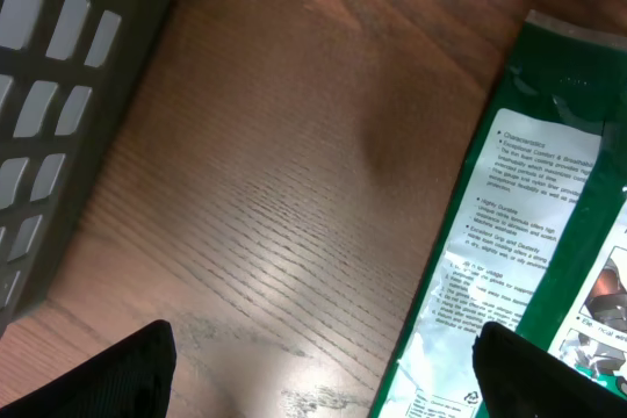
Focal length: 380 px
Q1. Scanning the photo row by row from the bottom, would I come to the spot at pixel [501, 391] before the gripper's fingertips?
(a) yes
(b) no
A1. (a) yes

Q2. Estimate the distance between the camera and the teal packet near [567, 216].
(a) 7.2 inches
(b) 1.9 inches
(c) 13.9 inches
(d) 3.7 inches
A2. (a) 7.2 inches

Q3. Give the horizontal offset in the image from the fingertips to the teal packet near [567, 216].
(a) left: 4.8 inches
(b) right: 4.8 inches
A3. (b) right: 4.8 inches

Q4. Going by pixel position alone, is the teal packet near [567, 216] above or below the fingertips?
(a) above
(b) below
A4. (a) above

